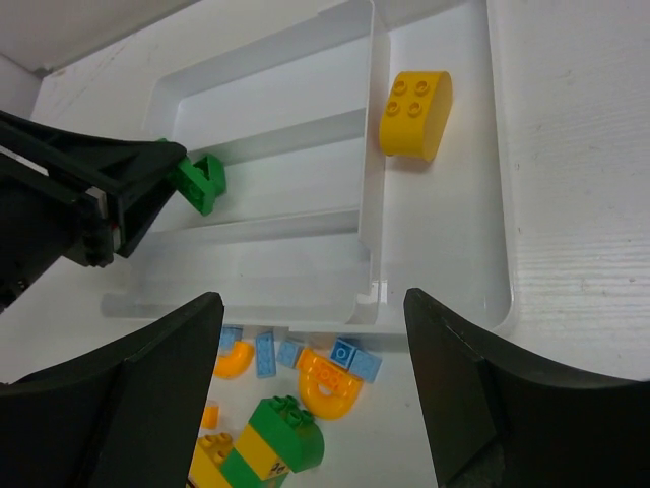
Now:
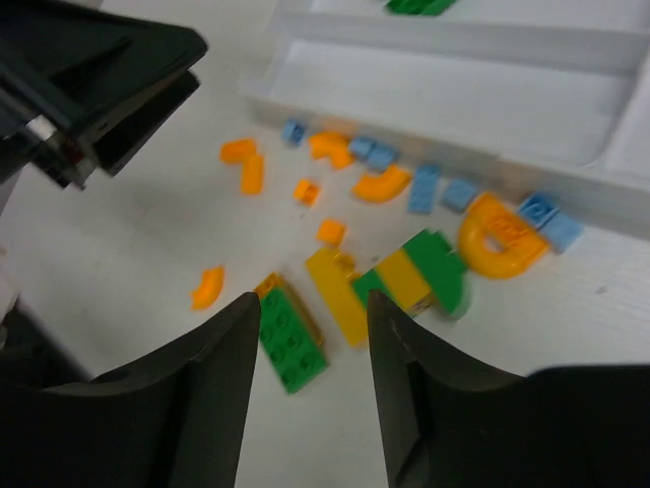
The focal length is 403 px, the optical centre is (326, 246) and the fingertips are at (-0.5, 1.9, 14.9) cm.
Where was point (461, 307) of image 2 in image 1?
[316, 455]
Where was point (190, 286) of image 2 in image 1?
out of view
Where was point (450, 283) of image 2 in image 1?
[289, 444]
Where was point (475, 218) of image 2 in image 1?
[305, 371]
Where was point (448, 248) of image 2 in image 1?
[282, 412]
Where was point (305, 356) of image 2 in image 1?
out of view
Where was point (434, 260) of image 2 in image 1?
[273, 427]
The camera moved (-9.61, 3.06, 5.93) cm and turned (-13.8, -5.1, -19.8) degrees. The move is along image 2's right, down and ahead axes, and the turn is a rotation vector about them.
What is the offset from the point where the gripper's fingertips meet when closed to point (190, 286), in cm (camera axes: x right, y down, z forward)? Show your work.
Same point in image 1: out of view, so can't triangulate
Depth ≈ 34.6 cm
Right of the camera = (x − centre x) × depth ÷ focal length = (190 − 326) × 34.6 ÷ 403 = -11.7 cm
Down from the camera = (y − centre y) × depth ÷ focal length = (286 − 246) × 34.6 ÷ 403 = 3.4 cm
Offset = (right, down, depth) − fingertips = (-11.7, 3.4, 34.6) − (-0.5, 1.9, 14.9) = (-11.2, 1.5, 19.7) cm
Would the fingertips close on that exact spot? no
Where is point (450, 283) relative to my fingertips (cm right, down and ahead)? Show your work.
Same point in image 1: (289, 444)
Lens distortion: small
Without the rotation = (289, 444) rotated by (13.8, 5.1, 19.8) degrees = (282, 319)
Parallax in x = 282 − 450 = -168 px
Pixels from centre = 282 − 326 = -44 px
Depth = (focal length × move right − pixels from centre × move ahead) ÷ parallax = (403 × (-9.61) − (-44) × 5.93) ÷ (-168) = (-3872.83 − (-260.92)) ÷ (-168) = -3611.91 ÷ (-168) = 21.5 cm
Right of the camera = (x − centre x) × depth ÷ focal length = (450 − 326) × 21.5 ÷ 403 = 6.6 cm
Down from the camera = (y − centre y) × depth ÷ focal length = (283 − 246) × 21.5 ÷ 403 = 2.0 cm
Offset = (right, down, depth) − fingertips = (6.6, 2.0, 21.5) − (-0.5, 1.9, 14.9) = (7.1, 0.1, 6.6) cm
Would the fingertips close on that exact spot? no
